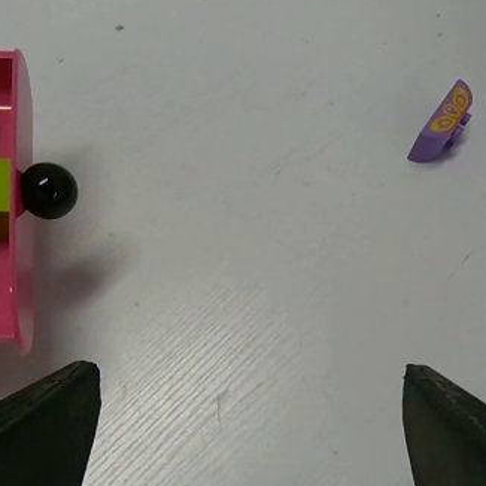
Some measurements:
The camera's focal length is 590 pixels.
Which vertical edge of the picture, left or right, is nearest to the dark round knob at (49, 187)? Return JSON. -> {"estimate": "left"}
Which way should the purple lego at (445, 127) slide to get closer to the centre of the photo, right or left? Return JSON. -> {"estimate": "left"}
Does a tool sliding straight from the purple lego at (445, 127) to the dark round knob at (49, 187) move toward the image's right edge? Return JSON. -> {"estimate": "no"}
